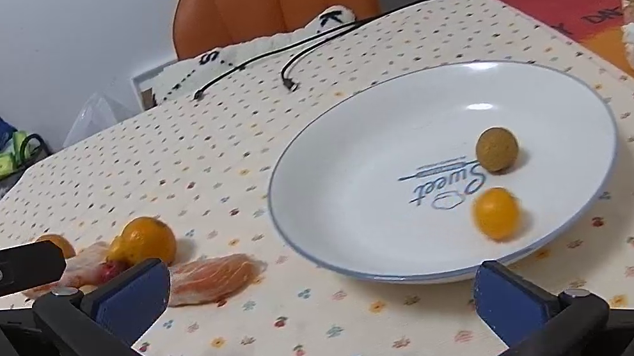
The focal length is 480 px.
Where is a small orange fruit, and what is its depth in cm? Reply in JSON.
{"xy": [496, 209], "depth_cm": 22.6}
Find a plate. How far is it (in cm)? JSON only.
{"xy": [371, 192], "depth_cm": 30.5}
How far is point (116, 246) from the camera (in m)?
0.322
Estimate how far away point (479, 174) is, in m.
0.281
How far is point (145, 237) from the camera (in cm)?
30.2
